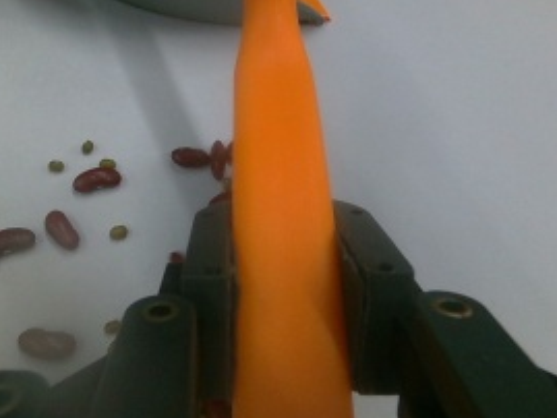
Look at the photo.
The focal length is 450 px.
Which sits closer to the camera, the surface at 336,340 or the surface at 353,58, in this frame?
The surface at 336,340
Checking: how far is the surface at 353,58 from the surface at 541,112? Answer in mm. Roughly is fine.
About 104 millimetres
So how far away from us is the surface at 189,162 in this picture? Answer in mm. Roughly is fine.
About 176 millimetres
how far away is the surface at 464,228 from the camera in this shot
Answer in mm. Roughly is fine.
About 197 millimetres
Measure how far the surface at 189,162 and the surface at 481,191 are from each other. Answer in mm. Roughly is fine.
About 131 millimetres
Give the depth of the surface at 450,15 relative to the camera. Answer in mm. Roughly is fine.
About 276 millimetres
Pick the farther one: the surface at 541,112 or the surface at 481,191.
The surface at 541,112
